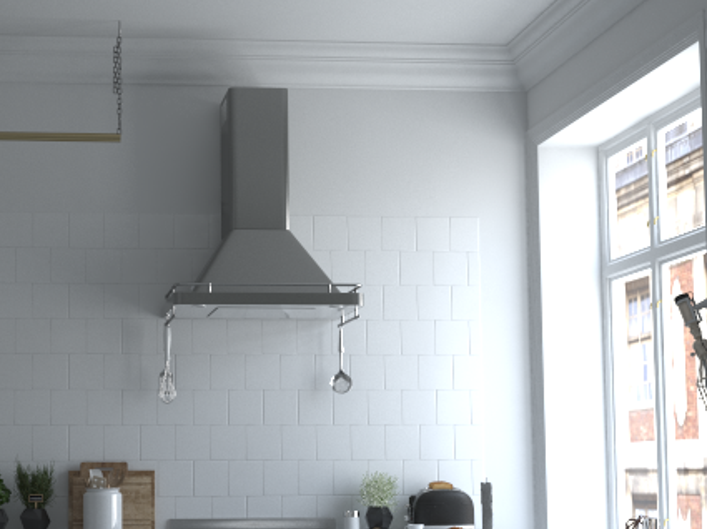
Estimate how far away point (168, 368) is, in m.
6.79
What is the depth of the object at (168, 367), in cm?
686.6
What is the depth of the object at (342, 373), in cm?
692.7
